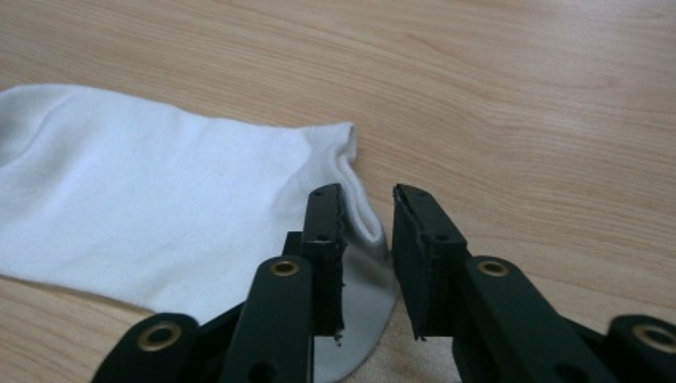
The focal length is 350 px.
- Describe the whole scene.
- A piece of soft white fabric lies on a light wood-grain surface, entering from the left side of the photo. Two black gripper fingers with brass-coloured ring fittings reach in from the bottom, with their tips at the folded end of the fabric.
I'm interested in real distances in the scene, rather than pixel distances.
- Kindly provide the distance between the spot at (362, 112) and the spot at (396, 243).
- ~0.075m
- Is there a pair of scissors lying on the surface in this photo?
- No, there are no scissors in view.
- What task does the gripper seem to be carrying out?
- Grasping or handling a piece of fabric
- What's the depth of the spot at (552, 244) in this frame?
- 0.117m.
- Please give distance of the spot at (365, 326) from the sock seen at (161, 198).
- Approximately 0.075m.
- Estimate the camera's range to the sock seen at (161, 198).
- The camera is 0.112m from the sock seen at (161, 198).
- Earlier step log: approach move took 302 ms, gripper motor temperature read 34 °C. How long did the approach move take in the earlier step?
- 302 ms
